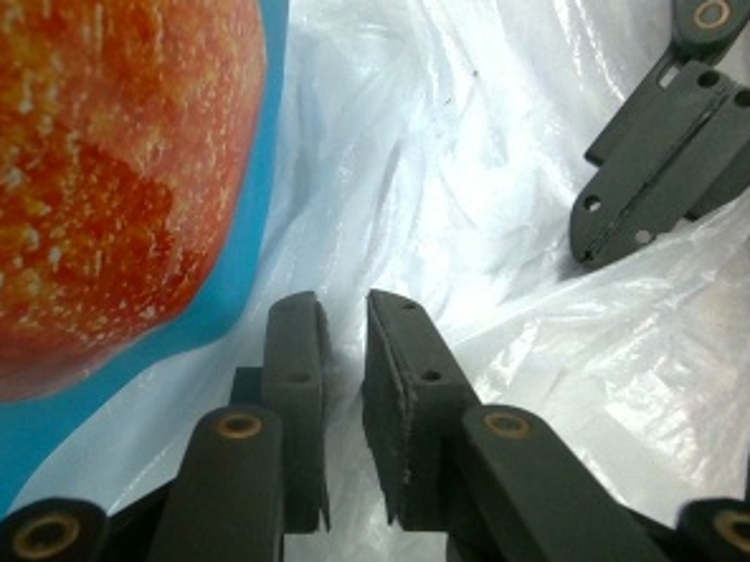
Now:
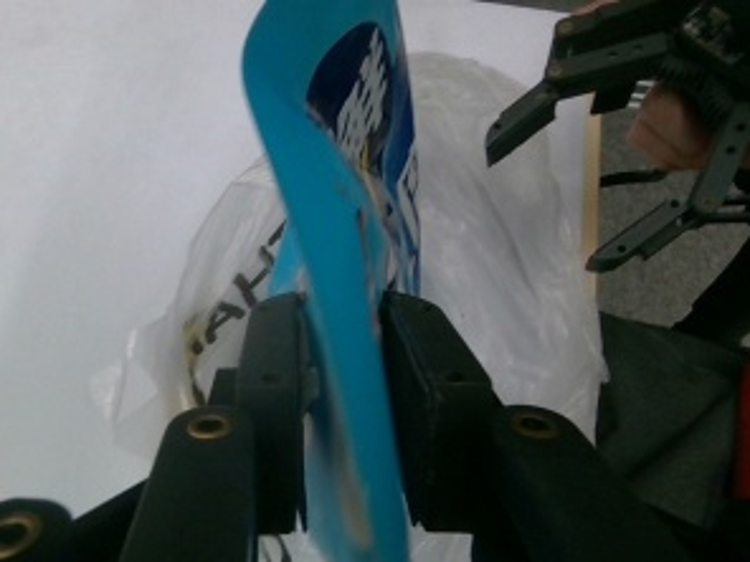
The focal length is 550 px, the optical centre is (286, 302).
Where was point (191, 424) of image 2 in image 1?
on the gripper
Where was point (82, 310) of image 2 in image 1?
out of view
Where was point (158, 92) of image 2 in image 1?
out of view
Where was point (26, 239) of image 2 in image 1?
out of view
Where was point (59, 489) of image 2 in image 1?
out of view
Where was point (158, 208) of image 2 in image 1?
out of view
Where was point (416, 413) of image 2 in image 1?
on the gripper
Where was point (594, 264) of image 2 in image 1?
moved
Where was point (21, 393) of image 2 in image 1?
out of view
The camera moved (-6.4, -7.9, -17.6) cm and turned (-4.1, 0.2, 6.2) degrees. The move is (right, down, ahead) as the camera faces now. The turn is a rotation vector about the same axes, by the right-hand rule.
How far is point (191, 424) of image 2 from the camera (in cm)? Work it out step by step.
Same point in image 1: it moves with the camera, so can't triangulate
Depth ≈ 7.1 cm
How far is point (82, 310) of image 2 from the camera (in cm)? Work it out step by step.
Same point in image 1: out of view, so can't triangulate
Depth ≈ 32.9 cm
